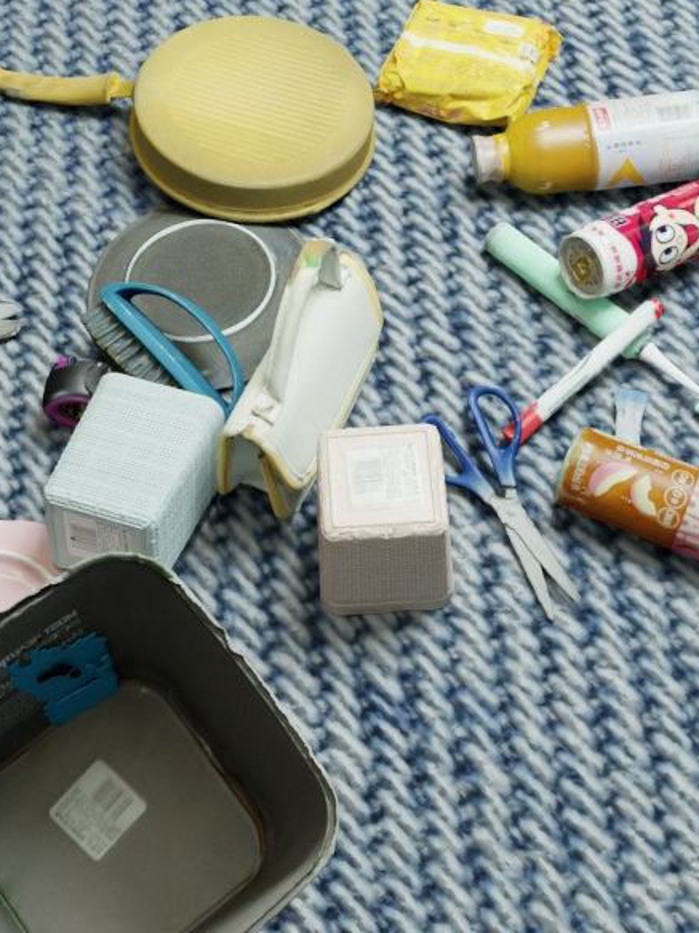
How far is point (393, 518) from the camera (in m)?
0.906
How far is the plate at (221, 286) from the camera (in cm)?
110.9
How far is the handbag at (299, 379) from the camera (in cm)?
97.6
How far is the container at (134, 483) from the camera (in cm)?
96.9
